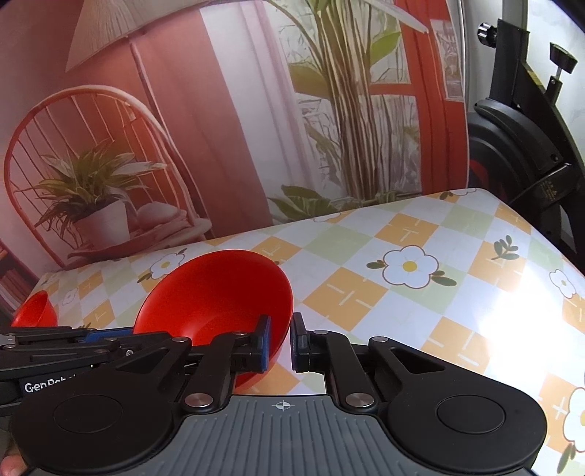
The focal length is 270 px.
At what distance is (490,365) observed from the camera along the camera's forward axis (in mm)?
149

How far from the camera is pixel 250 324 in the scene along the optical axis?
188 mm

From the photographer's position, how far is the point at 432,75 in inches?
12.77

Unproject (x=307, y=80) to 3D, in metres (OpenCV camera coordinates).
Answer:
(0.043, -0.260, 0.348)

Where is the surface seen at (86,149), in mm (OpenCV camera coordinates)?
(-332, -183, 362)

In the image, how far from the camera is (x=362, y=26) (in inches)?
11.18

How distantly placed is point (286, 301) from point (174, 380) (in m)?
0.098

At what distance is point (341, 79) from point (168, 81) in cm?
25.8

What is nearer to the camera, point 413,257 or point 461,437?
point 461,437

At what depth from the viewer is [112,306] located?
32.8cm

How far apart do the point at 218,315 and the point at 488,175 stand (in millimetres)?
602

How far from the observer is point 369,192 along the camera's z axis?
0.465 metres

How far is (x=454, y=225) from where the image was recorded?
0.266 m

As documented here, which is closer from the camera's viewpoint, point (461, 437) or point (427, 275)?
point (461, 437)

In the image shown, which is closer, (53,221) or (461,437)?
(461,437)

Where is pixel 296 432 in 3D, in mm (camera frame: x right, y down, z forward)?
(4, 35, 47)

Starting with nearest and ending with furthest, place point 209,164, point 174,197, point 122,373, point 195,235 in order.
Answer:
point 122,373
point 209,164
point 174,197
point 195,235

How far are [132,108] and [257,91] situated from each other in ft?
0.649

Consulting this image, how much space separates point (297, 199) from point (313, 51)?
9.95 inches

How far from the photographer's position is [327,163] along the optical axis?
0.437m

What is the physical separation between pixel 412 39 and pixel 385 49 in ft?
0.184

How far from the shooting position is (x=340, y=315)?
0.229m

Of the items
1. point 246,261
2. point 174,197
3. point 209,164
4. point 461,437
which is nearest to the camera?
point 461,437
